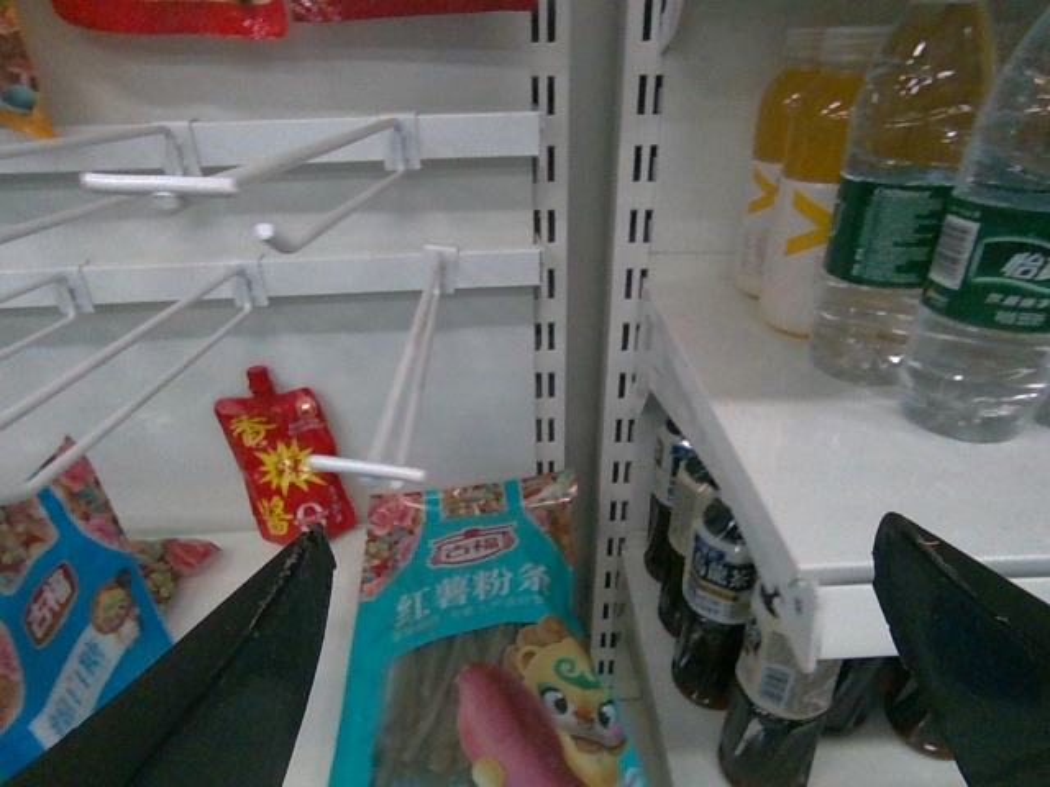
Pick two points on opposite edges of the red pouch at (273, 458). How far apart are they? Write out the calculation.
True span ≈ 8.8 cm
Edges: (241, 471), (332, 437)
Span in pixels = √((332 - 241)² + (471 - 437)²) = 97 px
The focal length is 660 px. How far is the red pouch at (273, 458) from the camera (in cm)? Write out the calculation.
Depth = focal length · true span / span in pixels = 660 · 8.8 / 97 = 59.9 cm
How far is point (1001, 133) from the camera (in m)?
0.277
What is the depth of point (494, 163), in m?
0.496
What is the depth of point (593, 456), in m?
0.690
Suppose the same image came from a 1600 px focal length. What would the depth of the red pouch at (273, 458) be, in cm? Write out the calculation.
Depth = focal length · true span / span in pixels = 1600 · 8.8 / 97 = 145.2 cm
